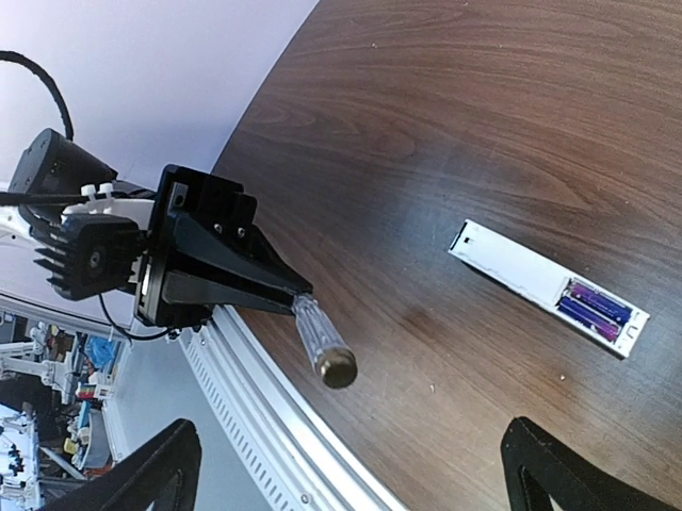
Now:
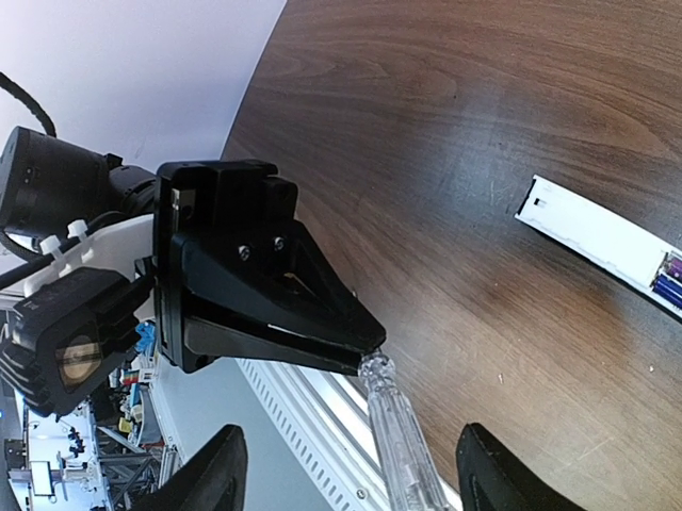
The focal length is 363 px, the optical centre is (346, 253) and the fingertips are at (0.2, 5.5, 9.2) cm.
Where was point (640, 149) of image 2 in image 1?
[558, 200]
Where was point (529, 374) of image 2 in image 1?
[456, 383]
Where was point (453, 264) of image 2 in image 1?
[397, 292]
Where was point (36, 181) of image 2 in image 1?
[60, 173]
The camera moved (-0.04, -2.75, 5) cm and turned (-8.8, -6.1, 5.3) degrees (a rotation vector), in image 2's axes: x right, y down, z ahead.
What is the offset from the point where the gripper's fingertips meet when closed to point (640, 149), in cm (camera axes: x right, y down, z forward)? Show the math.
In image 1: (558, 200)
Lens distortion: too large to triangulate
Depth ≈ 16.2 cm
Right of the camera ≈ 17.8 cm
Down from the camera ≈ -6.3 cm
From the fingertips = (right, down, depth) − fingertips = (17.8, -6.3, 16.2) − (0.2, 5.5, 9.2) = (17.6, -11.8, 7.0) cm
Between the fingers? no
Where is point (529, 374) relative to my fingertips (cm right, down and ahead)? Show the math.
In image 1: (456, 383)
Lens distortion: too large to triangulate
Depth ≈ 20.2 cm
Right of the camera ≈ 11.7 cm
Down from the camera ≈ 7.7 cm
From the fingertips = (right, down, depth) − fingertips = (11.7, 7.7, 20.2) − (0.2, 5.5, 9.2) = (11.5, 2.2, 11.0) cm
Between the fingers? no
